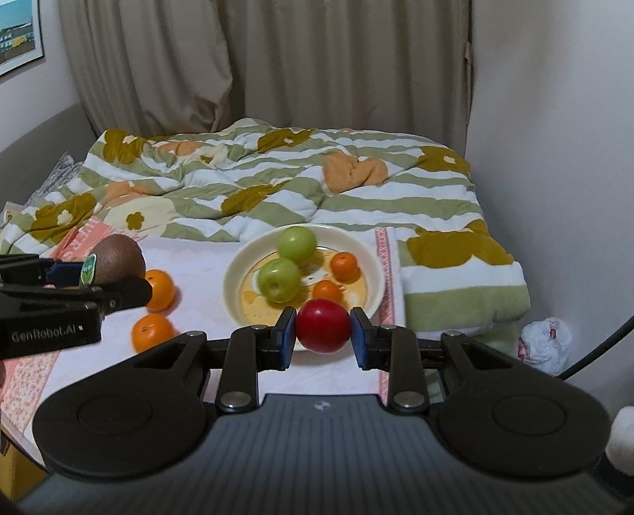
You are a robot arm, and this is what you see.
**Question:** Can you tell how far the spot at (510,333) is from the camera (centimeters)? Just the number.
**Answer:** 54

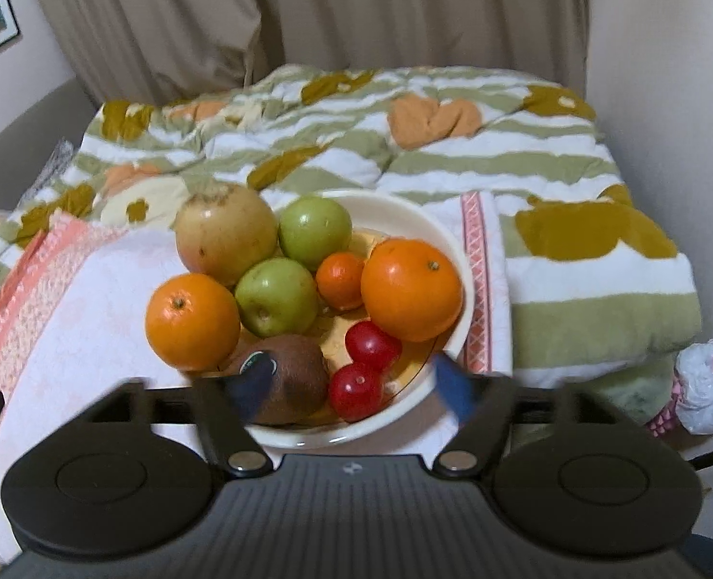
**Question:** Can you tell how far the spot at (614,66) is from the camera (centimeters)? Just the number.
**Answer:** 65

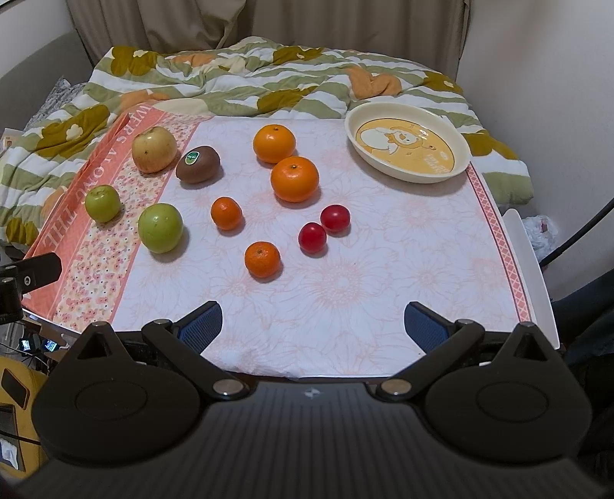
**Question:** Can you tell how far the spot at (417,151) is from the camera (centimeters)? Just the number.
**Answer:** 42

